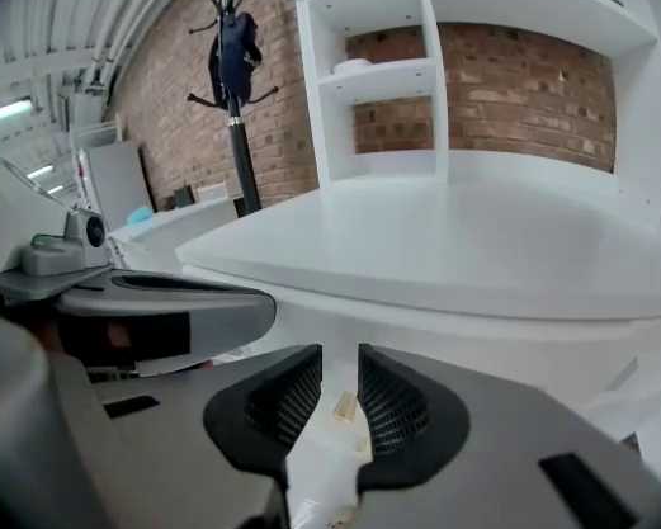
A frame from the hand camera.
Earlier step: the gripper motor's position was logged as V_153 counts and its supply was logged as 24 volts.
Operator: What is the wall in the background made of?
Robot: The wall is made of brick.
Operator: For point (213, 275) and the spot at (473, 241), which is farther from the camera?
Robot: point (213, 275)
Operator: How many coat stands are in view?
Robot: There is one coat stand in view.
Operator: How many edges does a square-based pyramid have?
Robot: A square-based pyramid has eight edges.
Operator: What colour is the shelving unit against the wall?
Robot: The shelving unit is white.
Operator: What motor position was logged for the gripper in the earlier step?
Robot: The gripper motor's position was logged as V_153 counts.
